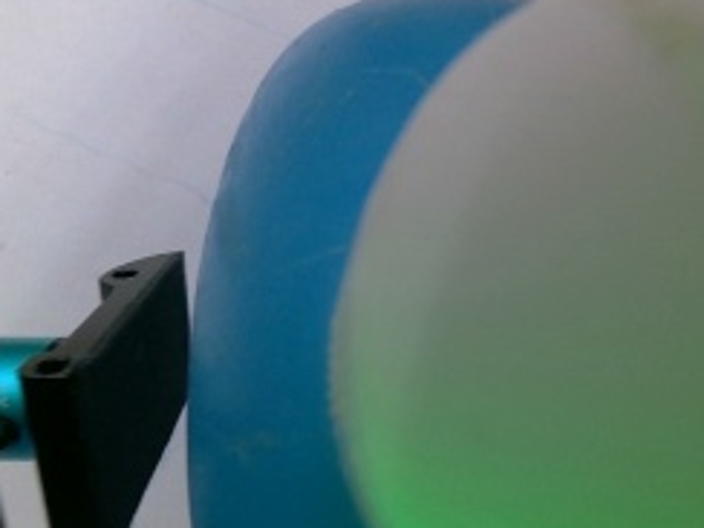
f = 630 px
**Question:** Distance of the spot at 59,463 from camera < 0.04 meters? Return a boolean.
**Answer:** false

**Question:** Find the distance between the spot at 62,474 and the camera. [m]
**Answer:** 0.076

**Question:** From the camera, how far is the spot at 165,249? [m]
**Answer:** 0.212

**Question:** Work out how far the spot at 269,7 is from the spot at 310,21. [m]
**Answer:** 0.017

